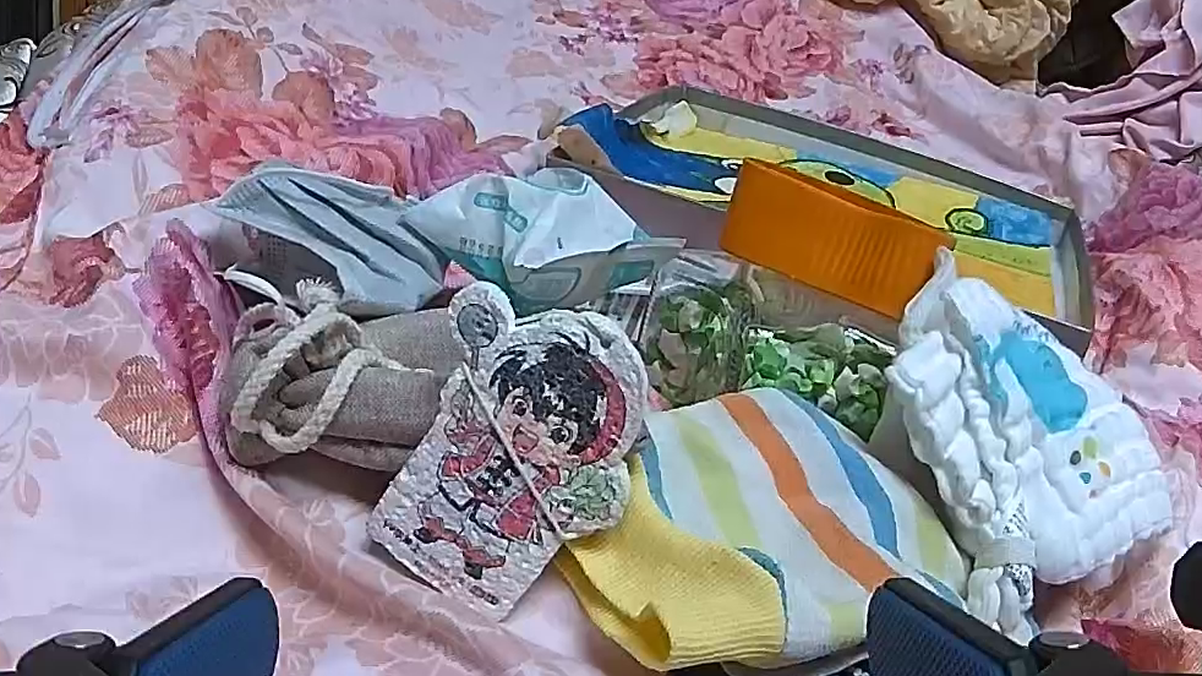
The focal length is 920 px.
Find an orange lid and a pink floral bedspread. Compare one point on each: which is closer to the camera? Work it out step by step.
Orange lid: pixel (843, 244), depth ≈ 36.3 cm
Pink floral bedspread: pixel (27, 470), depth ≈ 27.6 cm
Compare the depths: 27.6 < 36.3
Answer: pink floral bedspread
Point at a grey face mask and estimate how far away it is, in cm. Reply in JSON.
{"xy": [313, 227], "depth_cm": 34.6}
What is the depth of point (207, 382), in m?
0.305
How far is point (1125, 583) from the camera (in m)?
0.314
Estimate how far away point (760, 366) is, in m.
0.353
